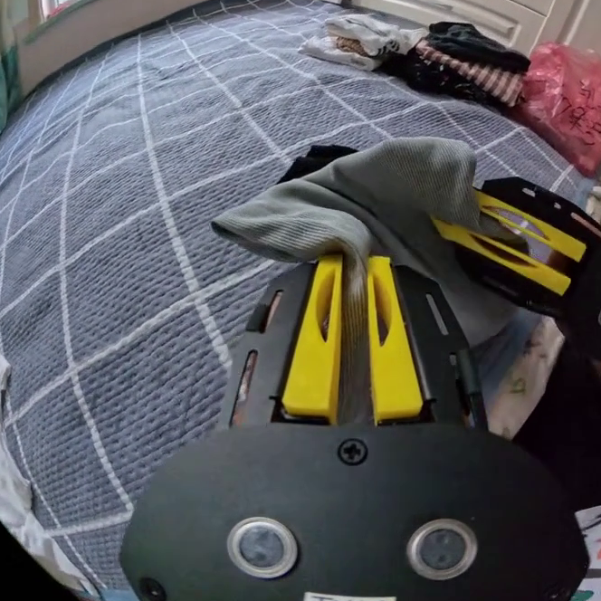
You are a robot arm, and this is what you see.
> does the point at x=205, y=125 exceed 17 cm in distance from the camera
Yes
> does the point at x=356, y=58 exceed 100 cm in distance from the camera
No
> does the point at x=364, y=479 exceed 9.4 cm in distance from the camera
No
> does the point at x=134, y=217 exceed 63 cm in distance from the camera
No
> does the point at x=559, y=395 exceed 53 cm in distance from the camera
No
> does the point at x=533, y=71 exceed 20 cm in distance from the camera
Yes
